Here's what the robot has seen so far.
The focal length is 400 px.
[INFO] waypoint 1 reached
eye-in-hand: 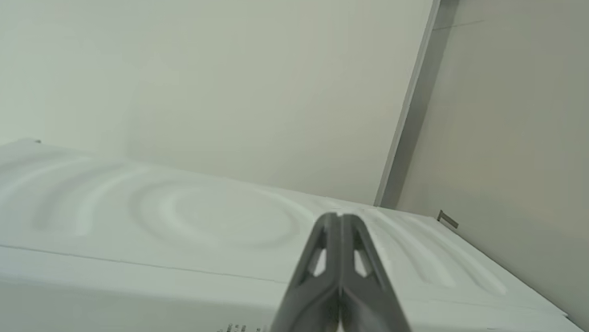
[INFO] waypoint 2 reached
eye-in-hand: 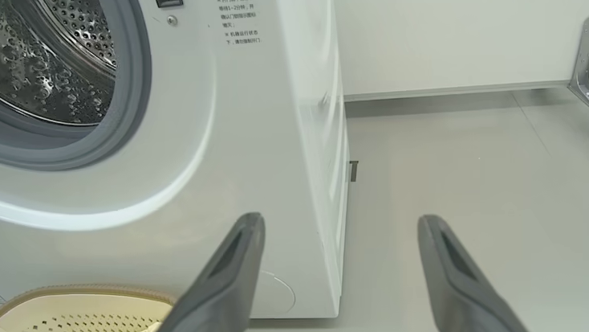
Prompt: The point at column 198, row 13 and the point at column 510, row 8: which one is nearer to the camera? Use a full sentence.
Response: Looking at the point at column 198, row 13 and the point at column 510, row 8, what sits nearer the lens is the point at column 198, row 13.

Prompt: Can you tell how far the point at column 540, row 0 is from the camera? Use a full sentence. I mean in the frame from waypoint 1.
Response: The point at column 540, row 0 lies at roughly 66.1 cm from the camera.

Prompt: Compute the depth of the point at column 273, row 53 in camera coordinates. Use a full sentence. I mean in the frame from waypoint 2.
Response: The distance between the lens and the point at column 273, row 53 is 31.9 cm.

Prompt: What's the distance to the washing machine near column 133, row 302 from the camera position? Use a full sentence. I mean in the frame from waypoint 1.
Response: The distance from the camera to the washing machine near column 133, row 302 comes out to 31.5 cm.

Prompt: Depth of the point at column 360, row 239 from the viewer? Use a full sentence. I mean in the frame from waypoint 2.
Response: The distance from the camera to the point at column 360, row 239 comes out to 67.6 cm.

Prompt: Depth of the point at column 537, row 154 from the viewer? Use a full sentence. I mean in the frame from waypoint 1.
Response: Judging by eye, the point at column 537, row 154 is 59.2 cm from the camera.

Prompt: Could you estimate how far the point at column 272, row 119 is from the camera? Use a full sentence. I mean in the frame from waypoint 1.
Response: The distance from the camera to the point at column 272, row 119 comes out to 90.3 cm.

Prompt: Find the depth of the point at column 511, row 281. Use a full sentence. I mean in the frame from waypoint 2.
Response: From where the picture was taken, the point at column 511, row 281 is about 55.7 cm away.

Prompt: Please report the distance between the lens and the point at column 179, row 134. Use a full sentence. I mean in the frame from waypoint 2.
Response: The distance from the camera to the point at column 179, row 134 comes out to 39.5 cm.

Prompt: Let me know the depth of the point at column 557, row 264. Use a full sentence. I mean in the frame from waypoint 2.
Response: Looking through the camera, the point at column 557, row 264 is about 56.5 cm away.

